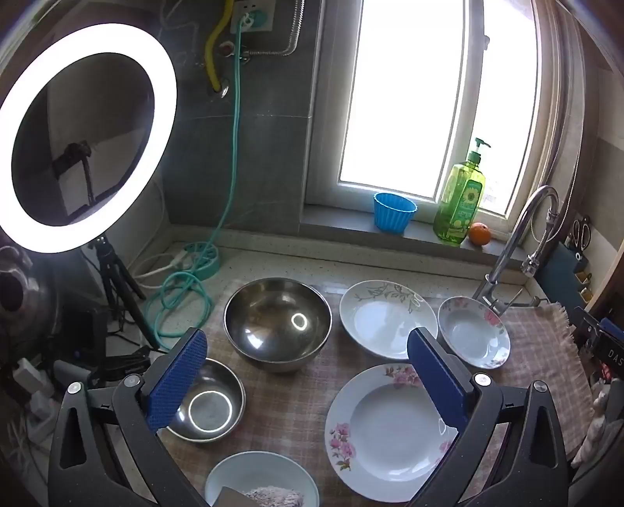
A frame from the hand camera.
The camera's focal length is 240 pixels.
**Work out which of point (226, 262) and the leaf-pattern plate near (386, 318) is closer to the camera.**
The leaf-pattern plate near (386, 318)

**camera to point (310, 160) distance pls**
~56.4cm

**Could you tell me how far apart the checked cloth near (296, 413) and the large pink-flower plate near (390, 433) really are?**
~12.8cm

